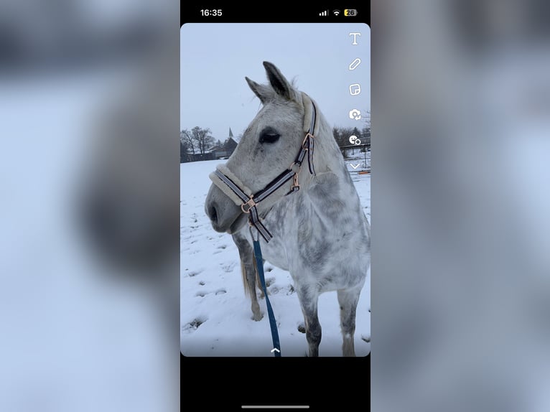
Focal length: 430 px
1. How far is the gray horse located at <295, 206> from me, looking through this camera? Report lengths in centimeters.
225.8
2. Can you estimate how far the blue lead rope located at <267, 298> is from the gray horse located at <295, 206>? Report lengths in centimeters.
52.3
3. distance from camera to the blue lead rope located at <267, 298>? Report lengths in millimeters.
2000
